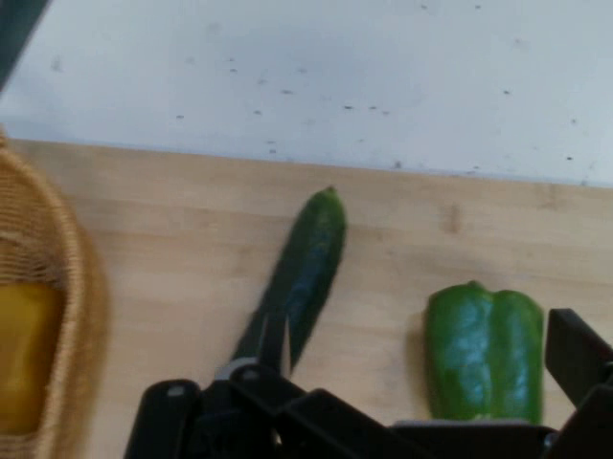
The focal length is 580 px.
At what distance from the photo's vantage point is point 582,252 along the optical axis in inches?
15.34

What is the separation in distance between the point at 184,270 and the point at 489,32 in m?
0.313

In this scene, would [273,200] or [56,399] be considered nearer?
[56,399]

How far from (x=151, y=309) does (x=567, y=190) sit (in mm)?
304

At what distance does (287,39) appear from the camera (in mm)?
505

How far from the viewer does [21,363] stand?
33.2 cm

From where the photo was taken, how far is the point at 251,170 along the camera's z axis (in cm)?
44.5

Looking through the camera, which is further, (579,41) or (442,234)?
(579,41)

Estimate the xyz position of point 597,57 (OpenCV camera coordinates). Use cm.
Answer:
(22.7, -13.4, 45.7)

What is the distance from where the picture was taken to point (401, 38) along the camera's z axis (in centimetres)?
49.0

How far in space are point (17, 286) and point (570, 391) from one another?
1.061 ft

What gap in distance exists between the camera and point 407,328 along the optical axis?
1.252 feet

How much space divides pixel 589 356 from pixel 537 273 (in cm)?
25.6

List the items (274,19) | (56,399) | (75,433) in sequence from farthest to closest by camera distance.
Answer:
(274,19) > (75,433) > (56,399)

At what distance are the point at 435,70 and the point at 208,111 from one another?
189 millimetres

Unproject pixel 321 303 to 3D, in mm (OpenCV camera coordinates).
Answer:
(9, 48, 373)

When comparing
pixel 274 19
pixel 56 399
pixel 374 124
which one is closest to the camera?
pixel 56 399

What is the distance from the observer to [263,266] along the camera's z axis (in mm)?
412

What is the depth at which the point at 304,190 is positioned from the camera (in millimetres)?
433

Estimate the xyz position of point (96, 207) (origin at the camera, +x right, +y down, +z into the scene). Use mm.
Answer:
(-162, -16, 448)

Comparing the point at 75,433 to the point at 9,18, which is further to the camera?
the point at 9,18

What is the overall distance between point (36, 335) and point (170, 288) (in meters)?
0.096

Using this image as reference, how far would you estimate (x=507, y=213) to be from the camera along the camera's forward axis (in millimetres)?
408
